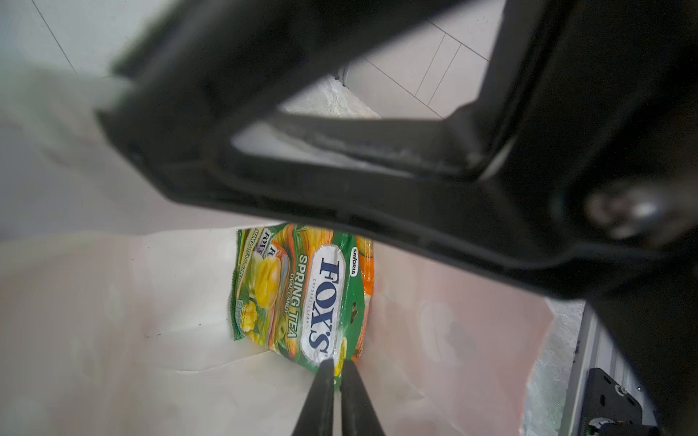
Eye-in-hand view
Must the end effector translate rightward to align with the green packet at pixel (x=304, y=268)?
A) No
B) Yes
Answer:
A
